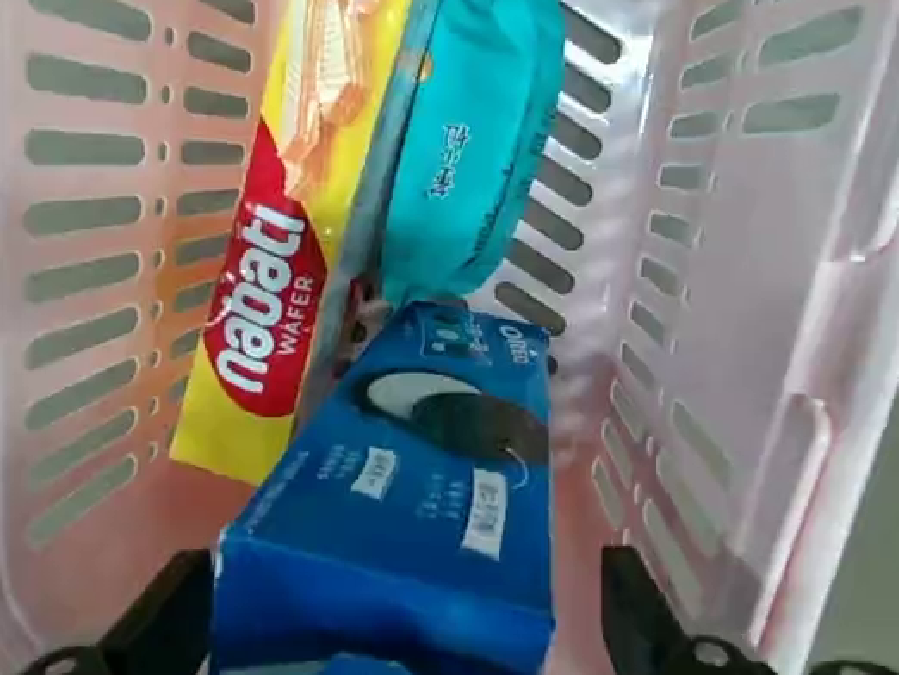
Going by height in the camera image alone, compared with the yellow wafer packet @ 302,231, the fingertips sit lower.
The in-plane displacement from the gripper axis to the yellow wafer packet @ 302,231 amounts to 3.2 cm to the left and 7.5 cm up.
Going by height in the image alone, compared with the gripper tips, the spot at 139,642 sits lower.
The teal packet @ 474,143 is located 12.9 cm from the end effector's fingertips.
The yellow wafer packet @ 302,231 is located 8.8 cm from the end effector's fingertips.
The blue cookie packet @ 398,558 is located 4.2 cm from the end effector's fingertips.
